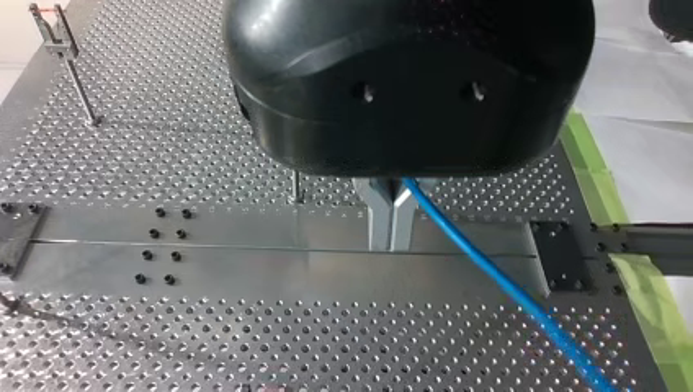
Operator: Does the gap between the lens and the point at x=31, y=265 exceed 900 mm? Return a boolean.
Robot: false
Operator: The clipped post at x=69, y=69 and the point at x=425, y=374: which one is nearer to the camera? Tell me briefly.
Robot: The point at x=425, y=374 sits closer.
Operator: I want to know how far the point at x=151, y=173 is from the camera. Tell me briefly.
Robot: Close to 628 mm.
